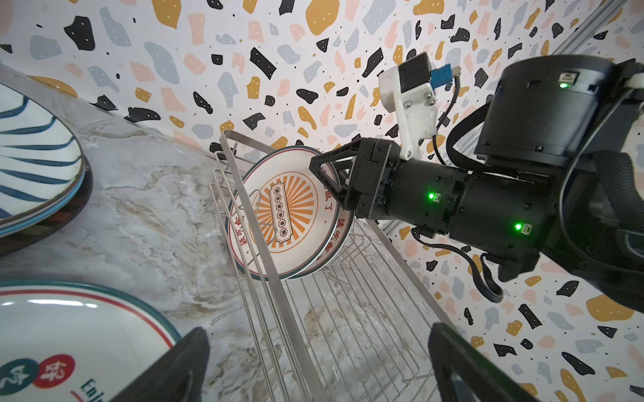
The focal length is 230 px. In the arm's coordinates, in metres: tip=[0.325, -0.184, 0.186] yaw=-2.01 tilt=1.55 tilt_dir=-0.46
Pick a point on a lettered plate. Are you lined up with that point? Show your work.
Lettered plate: at (84, 337)
Going straight down, the gripper lands: below the image
Offset right in the image ~ -0.099 m
Offset up in the image ~ 0.047 m
Image right, in the arm's axes = (cos(yaw), sin(yaw)) = (cos(-2.01), sin(-2.01)) = (-0.425, -0.905)
Image up, in the arm's axes = (-sin(yaw), cos(yaw)) = (0.905, -0.425)
Move = offset right * image right + offset up * image up = -0.099 * (-0.425, -0.905) + 0.047 * (0.905, -0.425) = (0.085, 0.070) m
Goal = tip + move = (0.325, -0.184) + (0.085, 0.070) = (0.410, -0.114) m
Distance to move = sqrt(0.085**2 + 0.070**2) = 0.110 m
Lined up (within 0.02 m)? 0.110 >= 0.02, so no
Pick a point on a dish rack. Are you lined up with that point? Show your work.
Dish rack: at (340, 324)
Going straight down, the gripper lands: below the image
Offset right in the image ~ 0.175 m
Offset up in the image ~ 0.189 m
Image right, in the arm's axes = (cos(yaw), sin(yaw)) = (cos(-2.01), sin(-2.01)) = (-0.425, -0.905)
Image up, in the arm's axes = (-sin(yaw), cos(yaw)) = (0.905, -0.425)
Move = offset right * image right + offset up * image up = 0.175 * (-0.425, -0.905) + 0.189 * (0.905, -0.425) = (0.097, -0.239) m
Goal = tip + move = (0.325, -0.184) + (0.097, -0.239) = (0.422, -0.423) m
Distance to move = sqrt(0.097**2 + (-0.239)**2) = 0.258 m
Lined up (within 0.02 m)? 0.258 >= 0.02, so no
